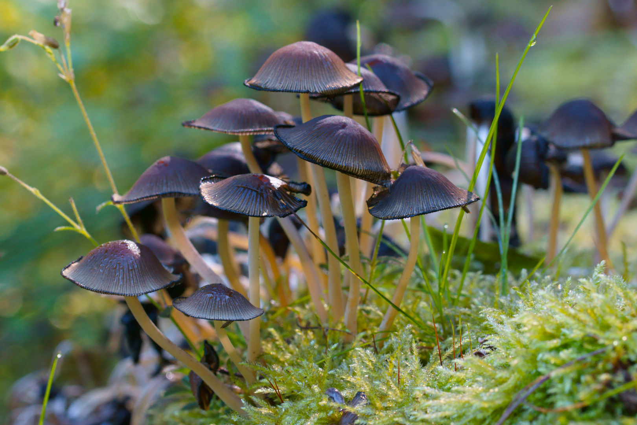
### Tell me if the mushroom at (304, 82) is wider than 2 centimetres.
yes

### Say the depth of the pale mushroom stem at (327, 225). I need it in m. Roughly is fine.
0.17 metres

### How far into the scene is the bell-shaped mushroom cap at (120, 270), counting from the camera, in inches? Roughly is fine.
5 inches

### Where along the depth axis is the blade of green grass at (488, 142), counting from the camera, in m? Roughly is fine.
0.14 metres

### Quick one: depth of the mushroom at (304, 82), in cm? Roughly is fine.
14 centimetres

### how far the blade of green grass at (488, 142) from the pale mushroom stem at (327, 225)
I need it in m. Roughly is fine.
0.06 metres

